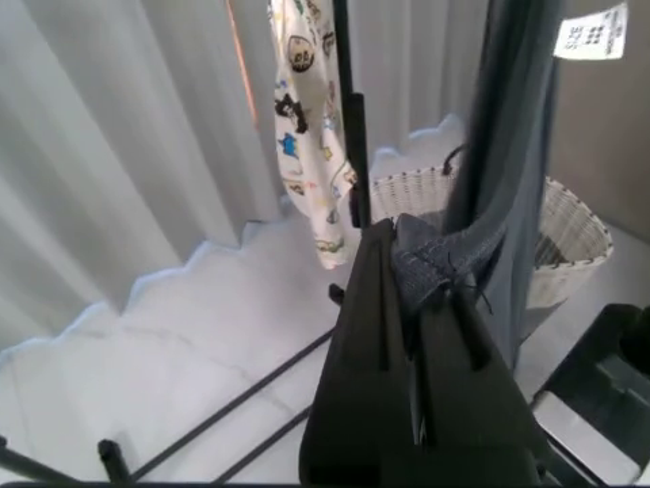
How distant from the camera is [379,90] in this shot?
1.641 m

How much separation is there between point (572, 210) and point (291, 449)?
85.1cm

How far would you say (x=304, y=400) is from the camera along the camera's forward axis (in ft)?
3.789

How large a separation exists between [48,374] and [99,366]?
147 millimetres

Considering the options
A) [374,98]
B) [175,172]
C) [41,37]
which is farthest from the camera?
[374,98]

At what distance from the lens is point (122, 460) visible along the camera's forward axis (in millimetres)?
1115

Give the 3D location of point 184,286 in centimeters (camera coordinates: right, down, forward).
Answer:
(-45.3, 13.9, 147.3)

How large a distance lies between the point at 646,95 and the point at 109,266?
1684 millimetres

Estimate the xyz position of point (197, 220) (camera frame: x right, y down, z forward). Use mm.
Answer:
(-421, -78, 1501)

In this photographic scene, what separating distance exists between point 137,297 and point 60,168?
0.477 meters

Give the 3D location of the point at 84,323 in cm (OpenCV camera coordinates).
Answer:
(-74.4, 24.7, 142.4)

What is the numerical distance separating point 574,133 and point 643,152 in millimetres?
226

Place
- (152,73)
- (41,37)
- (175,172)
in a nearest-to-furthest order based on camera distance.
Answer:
(41,37), (152,73), (175,172)

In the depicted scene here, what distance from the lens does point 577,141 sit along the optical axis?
4.769 feet

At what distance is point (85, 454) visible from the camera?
1145 mm

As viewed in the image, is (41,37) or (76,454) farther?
(76,454)

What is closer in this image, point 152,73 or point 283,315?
point 152,73

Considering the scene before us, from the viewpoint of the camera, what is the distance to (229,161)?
4.615ft

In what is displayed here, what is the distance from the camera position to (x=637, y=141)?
129.8 cm

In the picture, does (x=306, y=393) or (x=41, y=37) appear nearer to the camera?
(x=41, y=37)

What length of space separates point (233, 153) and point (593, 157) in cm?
119.6

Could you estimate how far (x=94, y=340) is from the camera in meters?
1.376

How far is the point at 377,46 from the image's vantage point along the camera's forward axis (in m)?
1.528
